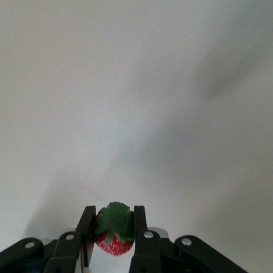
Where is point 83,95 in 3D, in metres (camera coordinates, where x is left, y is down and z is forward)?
(0.073, -0.056, 0.299)

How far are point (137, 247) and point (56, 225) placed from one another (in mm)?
430

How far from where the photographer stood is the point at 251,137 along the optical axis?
259mm

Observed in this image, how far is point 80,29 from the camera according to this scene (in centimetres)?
25.8

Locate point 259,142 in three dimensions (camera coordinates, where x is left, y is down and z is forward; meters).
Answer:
(-0.143, 0.008, 0.260)

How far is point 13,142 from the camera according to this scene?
384mm

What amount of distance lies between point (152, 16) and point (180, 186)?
8.84 inches

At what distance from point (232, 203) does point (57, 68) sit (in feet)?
0.997

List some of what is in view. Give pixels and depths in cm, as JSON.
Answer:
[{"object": "strawberry", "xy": [115, 232], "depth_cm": 14.3}]

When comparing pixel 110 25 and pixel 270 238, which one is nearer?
pixel 110 25

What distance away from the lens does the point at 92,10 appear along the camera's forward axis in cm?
24.4

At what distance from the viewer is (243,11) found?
0.681ft

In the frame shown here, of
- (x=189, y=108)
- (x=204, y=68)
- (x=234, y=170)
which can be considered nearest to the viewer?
(x=204, y=68)

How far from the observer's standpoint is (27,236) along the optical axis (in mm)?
537

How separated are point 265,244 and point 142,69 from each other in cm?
30.7

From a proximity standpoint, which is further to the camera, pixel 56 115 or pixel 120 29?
pixel 56 115

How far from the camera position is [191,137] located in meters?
0.282

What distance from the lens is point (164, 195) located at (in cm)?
34.0
